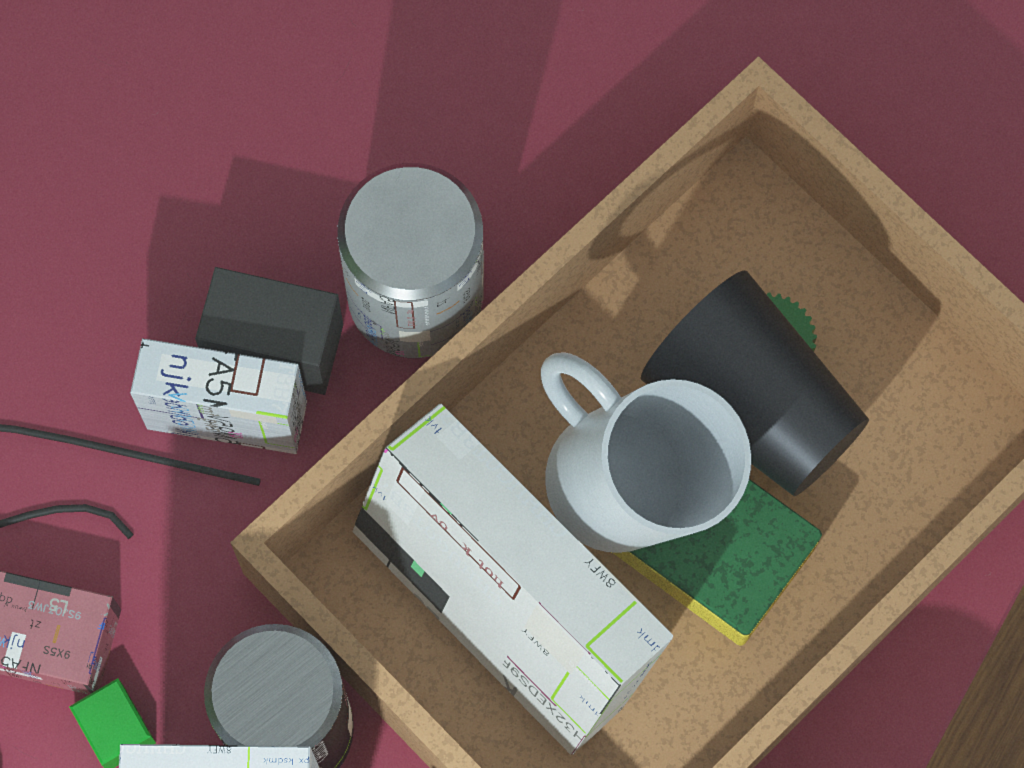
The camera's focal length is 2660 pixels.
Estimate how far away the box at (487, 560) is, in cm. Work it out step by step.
Actual size ~ 17.5 cm
Opposite edges: (382, 455), (627, 701)
Size in the image = sqrt((627 - 382)**2 + (701 - 455)**2) = 347 px
Depth = focal length * actual size / size in the image = 2660 * 17.5 / 347 = 134.1 cm
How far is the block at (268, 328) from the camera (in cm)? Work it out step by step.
Actual size ~ 7.5 cm
Opposite edges: (203, 311), (337, 346)
Size in the image = sqrt((337 - 203)**2 + (346 - 311)**2) = 138 px
Depth = focal length * actual size / size in the image = 2660 * 7.5 / 138 = 144.6 cm
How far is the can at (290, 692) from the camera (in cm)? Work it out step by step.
Actual size ~ 7.0 cm
Opposite edges: (207, 673), (349, 707)
Size in the image = sqrt((349 - 207)**2 + (707 - 673)**2) = 146 px
Depth = focal length * actual size / size in the image = 2660 * 7.0 / 146 = 127.5 cm
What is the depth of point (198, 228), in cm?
146.4
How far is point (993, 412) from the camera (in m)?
1.44
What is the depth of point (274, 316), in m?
1.39
